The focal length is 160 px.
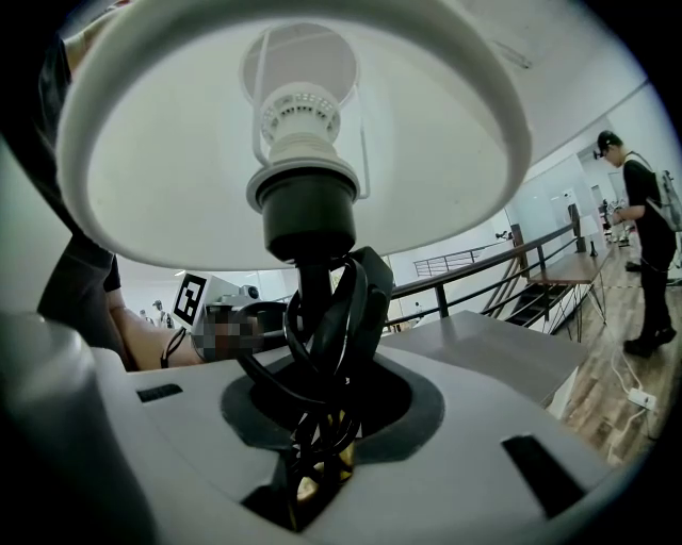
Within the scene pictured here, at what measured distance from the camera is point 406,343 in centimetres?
79.3

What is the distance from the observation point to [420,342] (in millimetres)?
755

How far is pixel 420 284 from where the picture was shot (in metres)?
1.039

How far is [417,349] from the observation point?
68.7cm
